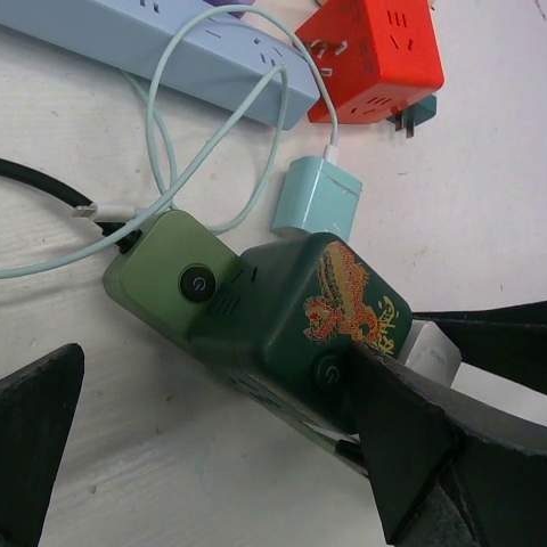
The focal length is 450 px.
Along the image's vertical axis, the teal charger is displaced from the red cube adapter in this direction: down.
Since the red cube adapter won't move, the blue power strip must go to the right in the image to meet it.
Which way the blue power strip moves to reach the teal charger, left or right in the image: right.
